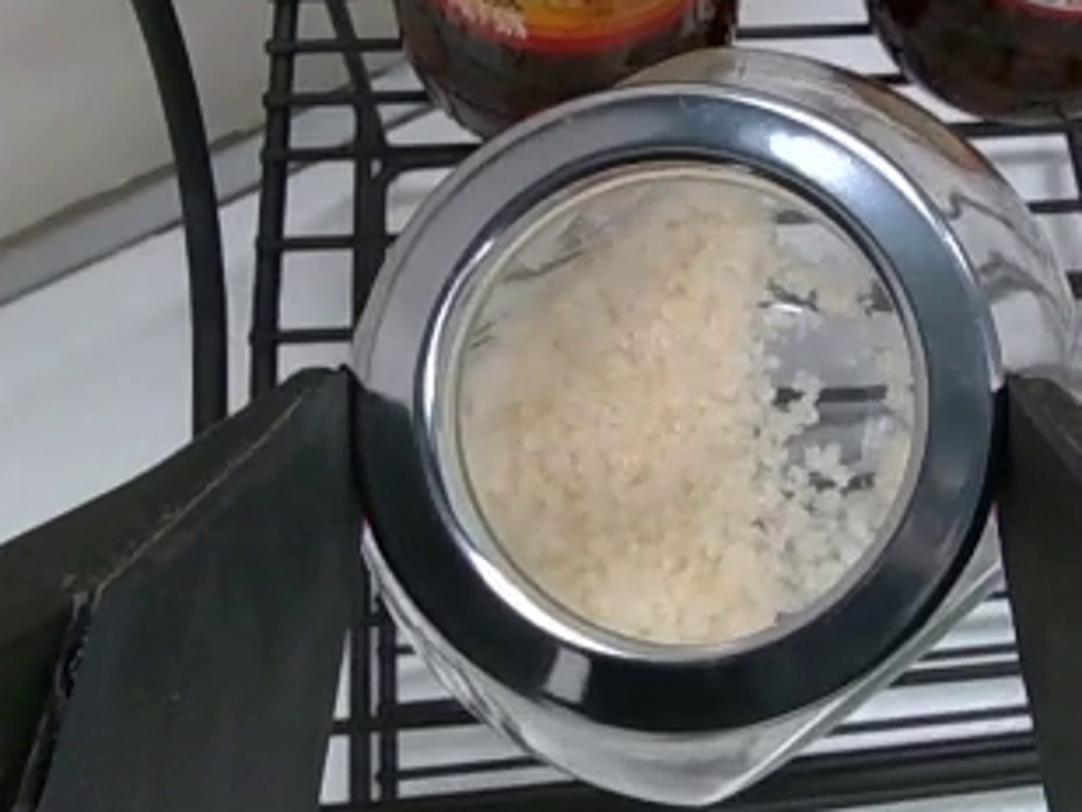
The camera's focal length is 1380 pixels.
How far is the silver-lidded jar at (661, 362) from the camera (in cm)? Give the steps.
True size ≈ 6.4 cm
Opposite edges: (474, 155), (920, 648)
Size in pixels = √((920 - 474)² + (648 - 155)²) = 665 px
Distance = focal length × true size / size in pixels = 1380 × 6.4 / 665 = 13.3 cm
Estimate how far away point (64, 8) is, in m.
0.357
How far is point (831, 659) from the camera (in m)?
0.123
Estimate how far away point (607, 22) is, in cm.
22.4
